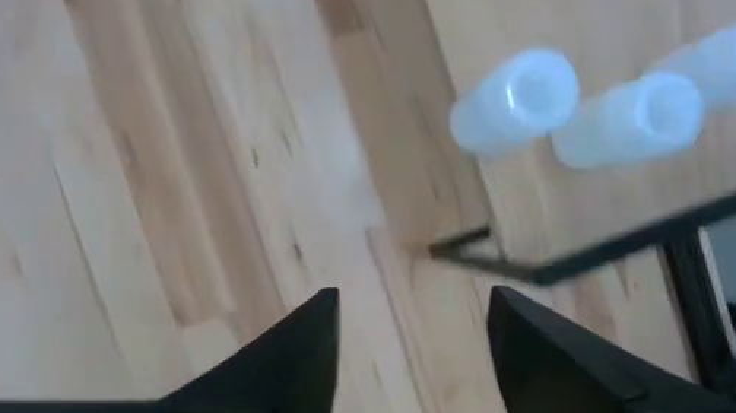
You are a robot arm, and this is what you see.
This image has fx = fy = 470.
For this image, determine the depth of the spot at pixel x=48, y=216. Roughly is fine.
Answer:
0.34 metres
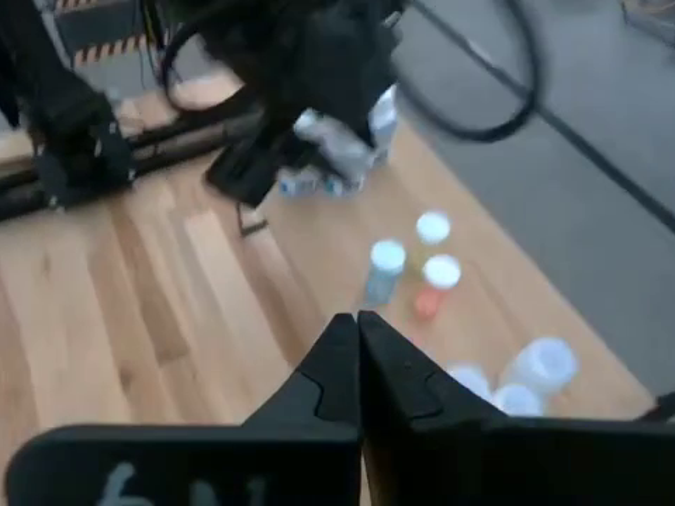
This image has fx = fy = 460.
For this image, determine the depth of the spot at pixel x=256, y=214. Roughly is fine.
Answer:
0.63 metres
